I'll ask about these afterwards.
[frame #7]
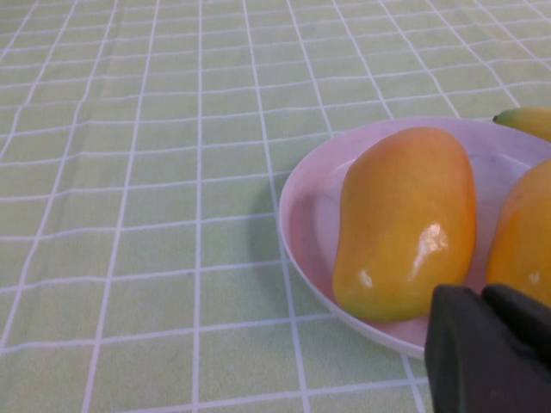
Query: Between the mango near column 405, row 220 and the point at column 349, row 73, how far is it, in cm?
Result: Looks like 25.1 centimetres.
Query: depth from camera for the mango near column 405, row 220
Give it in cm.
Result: It's roughly 23.0 centimetres from the lens.
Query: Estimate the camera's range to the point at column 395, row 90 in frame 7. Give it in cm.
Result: Roughly 42.4 centimetres.
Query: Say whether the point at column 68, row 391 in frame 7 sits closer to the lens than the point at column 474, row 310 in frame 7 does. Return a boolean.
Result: false
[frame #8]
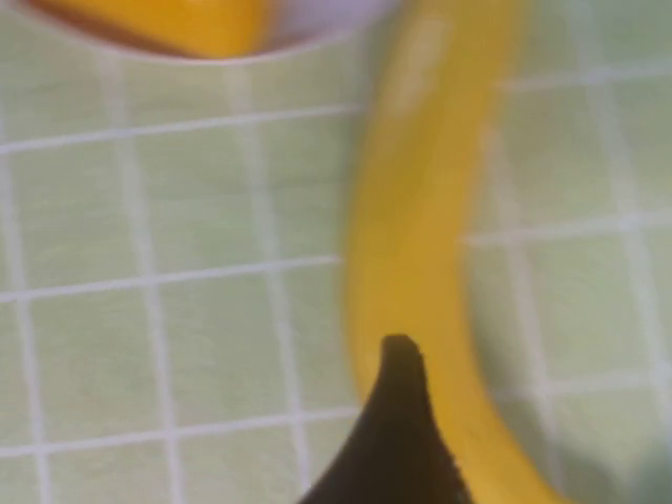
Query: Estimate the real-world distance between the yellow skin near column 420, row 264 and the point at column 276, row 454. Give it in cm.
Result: Close to 7.7 centimetres.
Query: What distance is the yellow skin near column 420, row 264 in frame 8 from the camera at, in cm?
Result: 20.9 centimetres from the camera.
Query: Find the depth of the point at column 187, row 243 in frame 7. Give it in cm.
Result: Approximately 30.7 centimetres.
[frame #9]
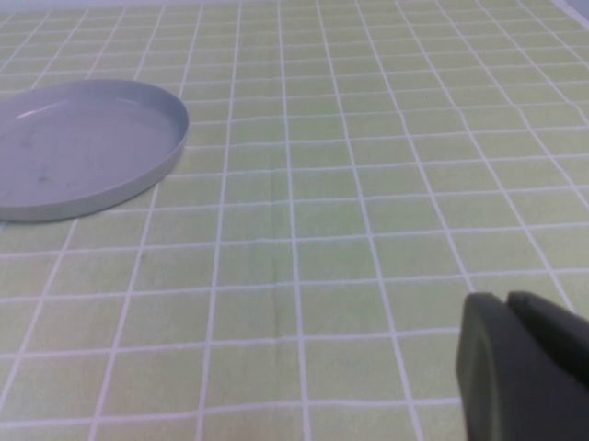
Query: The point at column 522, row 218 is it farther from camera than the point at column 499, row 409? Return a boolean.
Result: true
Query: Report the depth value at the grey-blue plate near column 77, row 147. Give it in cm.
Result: Roughly 41.0 centimetres.
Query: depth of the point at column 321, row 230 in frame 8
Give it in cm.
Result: Maybe 20.9 centimetres.
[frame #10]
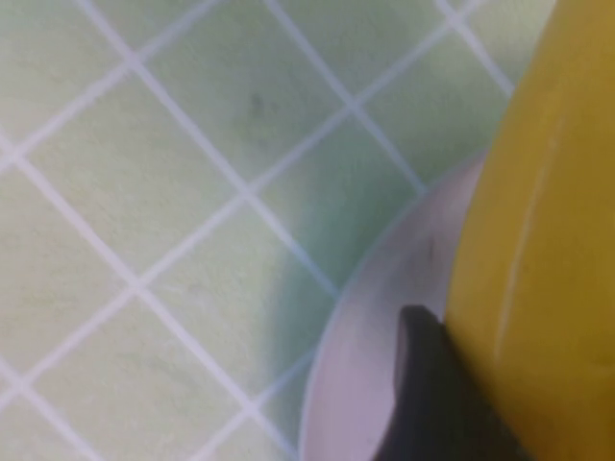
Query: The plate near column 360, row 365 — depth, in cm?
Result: Looks like 16.4 centimetres.
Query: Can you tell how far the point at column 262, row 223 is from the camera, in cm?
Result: Approximately 16.6 centimetres.
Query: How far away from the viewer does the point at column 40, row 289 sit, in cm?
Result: Around 15.7 centimetres.
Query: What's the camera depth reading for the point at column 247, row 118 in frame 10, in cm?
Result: Around 16.4 centimetres.
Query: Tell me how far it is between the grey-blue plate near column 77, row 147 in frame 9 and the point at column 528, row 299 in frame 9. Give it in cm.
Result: Somewhere around 36.8 centimetres.
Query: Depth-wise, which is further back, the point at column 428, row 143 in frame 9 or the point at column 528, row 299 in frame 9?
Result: The point at column 428, row 143 in frame 9, I'd say.
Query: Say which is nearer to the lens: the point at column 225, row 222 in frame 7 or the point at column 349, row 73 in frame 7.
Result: the point at column 225, row 222 in frame 7
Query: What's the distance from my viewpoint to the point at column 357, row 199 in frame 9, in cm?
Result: It's about 36.3 centimetres away.
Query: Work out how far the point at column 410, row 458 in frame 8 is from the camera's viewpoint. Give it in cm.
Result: I'd say 7.4 centimetres.
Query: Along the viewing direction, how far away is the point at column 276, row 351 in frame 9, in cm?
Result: Close to 27.0 centimetres.
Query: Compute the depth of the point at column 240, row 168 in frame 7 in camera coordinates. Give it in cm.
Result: About 35.9 centimetres from the camera.
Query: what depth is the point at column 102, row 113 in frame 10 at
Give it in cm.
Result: About 15.8 centimetres from the camera.
